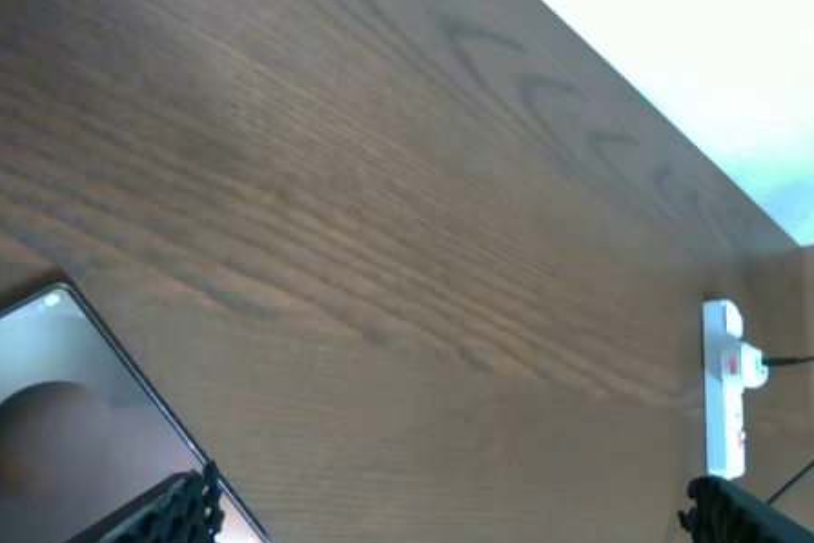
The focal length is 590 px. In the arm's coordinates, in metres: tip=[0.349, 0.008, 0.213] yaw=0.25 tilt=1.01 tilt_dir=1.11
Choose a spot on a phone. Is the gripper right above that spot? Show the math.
Phone: at (33, 434)
Where the gripper would land: (86, 464)
Error right in the picture ≈ -0.020 m
Error up in the picture ≈ 0.011 m
Picture right, in the arm's axes = (cos(yaw), sin(yaw)) = (cos(0.25), sin(0.25)) = (0.969, 0.247)
Picture up, in the arm's axes = (-sin(yaw), cos(yaw)) = (-0.247, 0.969)
Move = error right × picture right + error up × picture up = -0.020 × (0.969, 0.247) + 0.011 × (-0.247, 0.969) = (-0.022, 0.006) m
Goal = tip + move = (0.349, 0.008) + (-0.022, 0.006) = (0.327, 0.014) m
Distance to move = √((-0.022)² + 0.006²) = 0.023 m
Lined up (within 0.02 m)? 0.023 ≥ 0.02, so no
